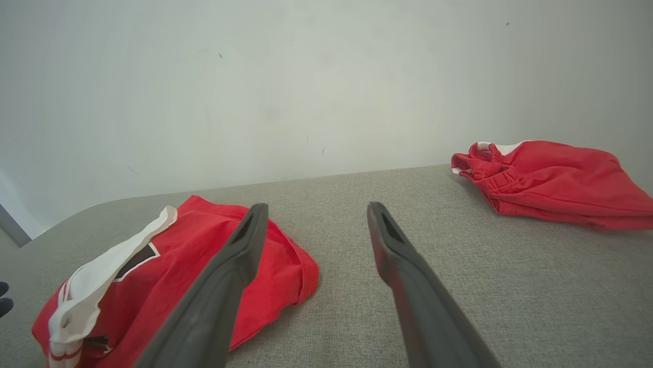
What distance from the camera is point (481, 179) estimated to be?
10.49 inches

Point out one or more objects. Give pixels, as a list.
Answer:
- garment [203,255]

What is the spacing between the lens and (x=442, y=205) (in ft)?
0.97

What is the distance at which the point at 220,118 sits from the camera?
1.886ft

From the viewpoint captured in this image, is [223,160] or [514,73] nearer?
[514,73]

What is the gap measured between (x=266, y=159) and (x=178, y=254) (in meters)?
0.44

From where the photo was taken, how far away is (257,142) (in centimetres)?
59.0

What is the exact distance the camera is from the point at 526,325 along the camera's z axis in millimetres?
167

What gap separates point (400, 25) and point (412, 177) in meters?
0.29

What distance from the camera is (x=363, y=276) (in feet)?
0.74

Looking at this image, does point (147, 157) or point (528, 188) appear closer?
point (528, 188)

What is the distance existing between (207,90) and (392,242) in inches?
23.68

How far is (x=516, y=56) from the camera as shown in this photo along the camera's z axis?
43.0 centimetres

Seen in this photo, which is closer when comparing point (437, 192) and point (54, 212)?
point (437, 192)

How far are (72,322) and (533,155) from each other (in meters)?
0.46

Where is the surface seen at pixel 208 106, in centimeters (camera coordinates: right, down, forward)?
(-26.9, -21.7, 56.5)

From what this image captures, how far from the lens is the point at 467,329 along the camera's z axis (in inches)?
2.38

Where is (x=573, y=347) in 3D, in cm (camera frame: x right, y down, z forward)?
(16.1, 9.5, 15.0)
